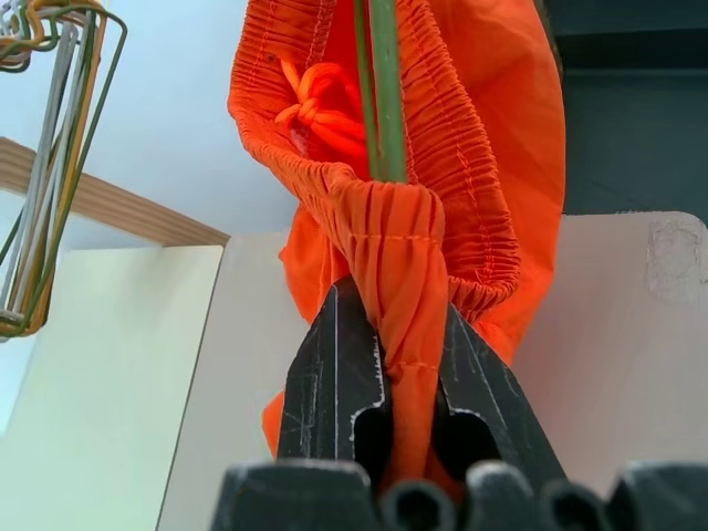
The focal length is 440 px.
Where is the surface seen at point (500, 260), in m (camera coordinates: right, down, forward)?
(0.044, -0.001, 0.125)

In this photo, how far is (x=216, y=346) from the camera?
1.416ft

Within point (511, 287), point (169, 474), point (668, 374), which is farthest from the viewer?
point (169, 474)

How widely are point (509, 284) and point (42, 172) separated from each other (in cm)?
39.5

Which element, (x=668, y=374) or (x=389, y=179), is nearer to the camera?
(x=389, y=179)

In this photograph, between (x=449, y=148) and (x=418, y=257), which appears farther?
(x=449, y=148)

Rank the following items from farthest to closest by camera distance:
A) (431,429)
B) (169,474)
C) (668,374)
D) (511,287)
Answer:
1. (169,474)
2. (668,374)
3. (511,287)
4. (431,429)

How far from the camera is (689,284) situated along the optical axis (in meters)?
0.226

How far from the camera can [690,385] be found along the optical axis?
213 mm

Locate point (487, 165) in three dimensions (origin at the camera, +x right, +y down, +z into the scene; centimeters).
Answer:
(4.0, -2.9, 12.6)

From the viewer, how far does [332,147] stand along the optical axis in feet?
0.416

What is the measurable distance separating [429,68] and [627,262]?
19.0 centimetres

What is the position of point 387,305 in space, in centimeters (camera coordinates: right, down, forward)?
(0.6, 0.6, 6.4)

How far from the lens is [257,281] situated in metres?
0.426

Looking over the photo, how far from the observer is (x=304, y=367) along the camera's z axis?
0.063m

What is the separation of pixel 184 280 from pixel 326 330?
468 mm

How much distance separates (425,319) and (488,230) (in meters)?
0.073

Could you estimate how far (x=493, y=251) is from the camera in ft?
0.412

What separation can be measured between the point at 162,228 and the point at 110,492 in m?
0.293

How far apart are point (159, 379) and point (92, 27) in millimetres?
347

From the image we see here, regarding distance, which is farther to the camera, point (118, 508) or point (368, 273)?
point (118, 508)

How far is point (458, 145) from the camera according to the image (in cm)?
12.6

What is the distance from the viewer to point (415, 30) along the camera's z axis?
0.125 meters
